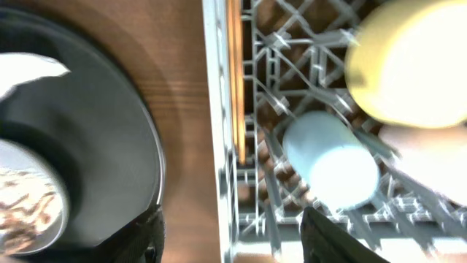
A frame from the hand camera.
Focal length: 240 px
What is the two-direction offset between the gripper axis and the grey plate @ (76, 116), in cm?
To line the gripper up with the grey plate @ (76, 116) in its own frame, it should move 20.2 centimeters to the left and 3.9 centimeters down.

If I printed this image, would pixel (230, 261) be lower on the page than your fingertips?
Yes.

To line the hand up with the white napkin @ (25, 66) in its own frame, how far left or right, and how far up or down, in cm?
Go 24.1 centimeters to the left and 2.6 centimeters up.

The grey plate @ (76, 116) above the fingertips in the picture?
Yes.

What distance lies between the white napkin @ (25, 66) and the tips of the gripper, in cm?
approx 31.7 centimeters

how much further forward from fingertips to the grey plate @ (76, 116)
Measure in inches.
The grey plate @ (76, 116) is 8.3 inches ahead.

